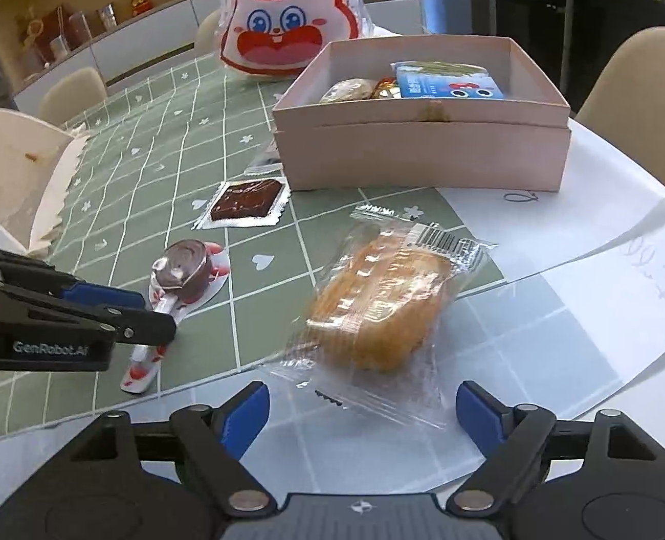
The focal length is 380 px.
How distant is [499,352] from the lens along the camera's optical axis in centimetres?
16.5

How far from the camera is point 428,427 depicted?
14.8cm

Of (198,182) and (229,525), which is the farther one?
(198,182)

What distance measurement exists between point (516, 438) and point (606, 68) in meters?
0.725

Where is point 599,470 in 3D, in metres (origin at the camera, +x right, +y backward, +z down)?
(0.050, -0.051, 0.037)

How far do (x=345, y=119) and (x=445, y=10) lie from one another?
343.0 cm

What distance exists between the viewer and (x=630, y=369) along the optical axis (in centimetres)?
13.9

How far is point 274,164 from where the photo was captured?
1.055 feet

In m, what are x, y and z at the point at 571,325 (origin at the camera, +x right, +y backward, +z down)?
(0.120, -0.165, 0.027)

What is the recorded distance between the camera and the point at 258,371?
184 mm

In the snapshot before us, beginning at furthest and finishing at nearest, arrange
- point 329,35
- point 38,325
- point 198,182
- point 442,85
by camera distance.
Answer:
point 329,35
point 198,182
point 442,85
point 38,325

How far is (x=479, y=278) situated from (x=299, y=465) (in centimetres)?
13.2

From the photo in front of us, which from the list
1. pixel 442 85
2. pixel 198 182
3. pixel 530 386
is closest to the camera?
pixel 530 386

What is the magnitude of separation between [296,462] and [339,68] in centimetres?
38.1

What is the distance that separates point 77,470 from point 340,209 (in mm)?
223

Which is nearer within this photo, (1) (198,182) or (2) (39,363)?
(2) (39,363)

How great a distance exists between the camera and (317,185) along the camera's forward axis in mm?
278

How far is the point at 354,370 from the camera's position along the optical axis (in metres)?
0.154

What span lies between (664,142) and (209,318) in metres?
0.647

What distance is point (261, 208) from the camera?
276 millimetres

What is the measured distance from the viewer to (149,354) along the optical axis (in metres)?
0.204

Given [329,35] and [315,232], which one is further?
[329,35]

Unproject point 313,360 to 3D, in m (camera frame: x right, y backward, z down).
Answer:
(-0.008, -0.161, 0.039)
